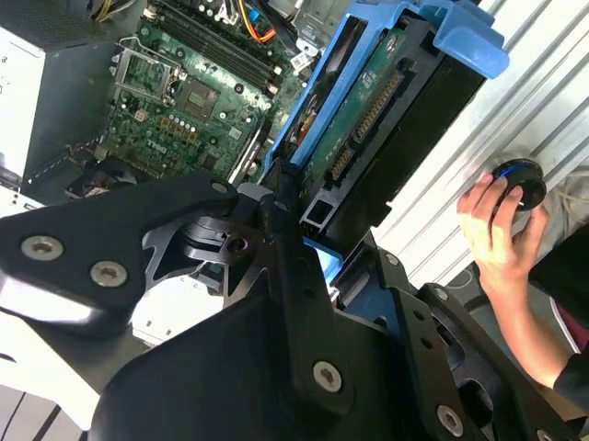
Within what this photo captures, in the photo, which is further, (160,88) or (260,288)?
(160,88)

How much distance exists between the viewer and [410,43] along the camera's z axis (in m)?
0.101

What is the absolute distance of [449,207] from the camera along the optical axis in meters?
0.503

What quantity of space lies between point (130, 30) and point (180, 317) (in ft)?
1.541

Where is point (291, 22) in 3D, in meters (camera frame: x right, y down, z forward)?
(-0.001, -0.183, 0.338)

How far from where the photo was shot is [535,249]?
0.462m

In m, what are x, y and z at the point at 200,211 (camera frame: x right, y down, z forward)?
(-0.025, -0.002, 0.098)

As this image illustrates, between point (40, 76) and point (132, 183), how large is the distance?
0.144 metres

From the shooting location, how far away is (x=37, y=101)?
1.006ft

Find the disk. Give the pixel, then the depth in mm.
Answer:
[381, 118], 109 mm

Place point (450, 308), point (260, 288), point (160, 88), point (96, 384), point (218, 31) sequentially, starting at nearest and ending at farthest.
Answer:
point (96, 384), point (260, 288), point (450, 308), point (218, 31), point (160, 88)

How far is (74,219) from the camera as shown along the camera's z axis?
0.242ft

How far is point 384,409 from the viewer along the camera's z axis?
0.230 ft

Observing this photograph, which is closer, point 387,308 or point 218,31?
point 387,308

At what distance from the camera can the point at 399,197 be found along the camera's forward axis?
0.501 m

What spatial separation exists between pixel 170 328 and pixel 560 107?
690 mm

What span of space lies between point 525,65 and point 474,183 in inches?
5.84

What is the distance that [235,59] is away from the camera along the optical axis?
402 mm
